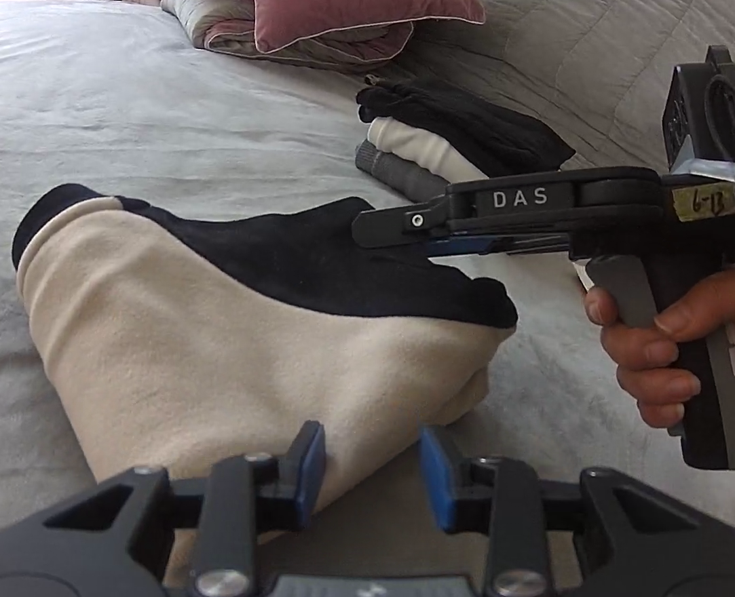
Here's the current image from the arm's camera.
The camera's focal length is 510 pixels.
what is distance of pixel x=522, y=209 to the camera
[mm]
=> Its depth is about 182 mm.
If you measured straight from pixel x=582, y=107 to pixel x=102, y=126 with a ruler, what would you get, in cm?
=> About 80 cm.
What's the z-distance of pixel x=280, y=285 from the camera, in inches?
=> 9 in from the camera.
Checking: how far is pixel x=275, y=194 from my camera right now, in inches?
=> Approximately 16 in.
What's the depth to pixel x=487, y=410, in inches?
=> Approximately 11 in.
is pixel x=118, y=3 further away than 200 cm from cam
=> no
